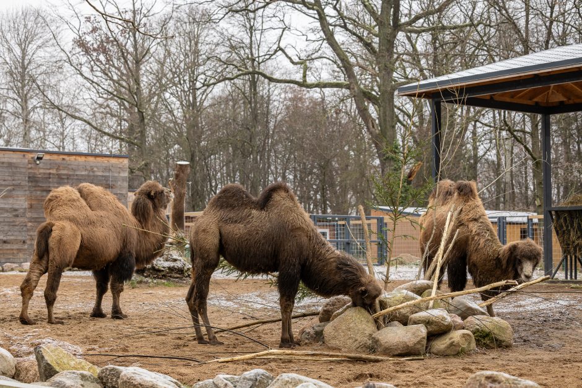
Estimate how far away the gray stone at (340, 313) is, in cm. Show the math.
Edge pixels: (329, 319), (352, 303)
Physical size ≈ 31.0 cm
Size in the image = √((352 - 329)² + (319 - 303)²) = 28 px
Focal length ≈ 630 px
Depth = focal length × physical size / size in the image = 630 × 31.0 / 28 = 697.5 cm
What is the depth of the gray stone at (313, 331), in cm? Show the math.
Edge pixels: (297, 340), (328, 322)
Physical size ≈ 40.4 cm
Size in the image = √((328 - 297)² + (340 - 322)²) = 36 px
Depth = focal length × physical size / size in the image = 630 × 40.4 / 36 = 707.0 cm
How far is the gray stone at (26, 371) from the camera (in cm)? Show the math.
Edge pixels: (28, 356), (28, 382)
Physical size ≈ 22.8 cm
Size in the image = 382 - 356 = 26 px
Depth = focal length × physical size / size in the image = 630 × 22.8 / 26 = 552.5 cm
